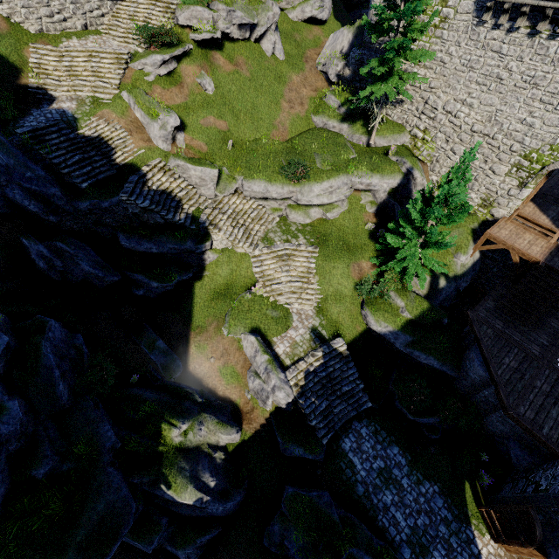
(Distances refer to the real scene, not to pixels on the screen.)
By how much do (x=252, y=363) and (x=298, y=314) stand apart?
4.05 meters

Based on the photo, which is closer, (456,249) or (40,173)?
(40,173)

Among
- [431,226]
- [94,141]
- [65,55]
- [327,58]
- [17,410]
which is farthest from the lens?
[327,58]

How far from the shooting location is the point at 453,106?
57.7 ft

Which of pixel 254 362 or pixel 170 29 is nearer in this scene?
pixel 254 362

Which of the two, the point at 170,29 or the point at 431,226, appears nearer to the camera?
the point at 431,226

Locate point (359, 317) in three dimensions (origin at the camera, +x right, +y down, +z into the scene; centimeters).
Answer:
(498, 237, 1741)

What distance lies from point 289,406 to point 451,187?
1328 cm

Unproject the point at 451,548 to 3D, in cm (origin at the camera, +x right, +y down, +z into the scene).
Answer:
(774, 1216, 1261)

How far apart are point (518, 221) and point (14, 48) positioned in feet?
106

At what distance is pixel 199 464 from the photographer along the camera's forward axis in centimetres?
1245

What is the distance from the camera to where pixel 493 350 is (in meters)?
14.5

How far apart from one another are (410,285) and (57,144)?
20.8 metres

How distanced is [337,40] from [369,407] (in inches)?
1045

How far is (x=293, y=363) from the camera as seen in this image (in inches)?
596

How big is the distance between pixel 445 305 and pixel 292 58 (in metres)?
22.5

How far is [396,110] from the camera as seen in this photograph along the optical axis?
20.0 m

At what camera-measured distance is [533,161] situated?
1616cm

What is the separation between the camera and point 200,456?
1282 cm

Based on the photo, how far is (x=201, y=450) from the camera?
13.1 metres

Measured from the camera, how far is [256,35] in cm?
2038

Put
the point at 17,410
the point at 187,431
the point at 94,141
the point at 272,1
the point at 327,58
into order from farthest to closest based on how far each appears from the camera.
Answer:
1. the point at 327,58
2. the point at 272,1
3. the point at 94,141
4. the point at 187,431
5. the point at 17,410

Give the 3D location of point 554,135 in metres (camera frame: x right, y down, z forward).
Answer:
(14.74, -7.71, 15.00)
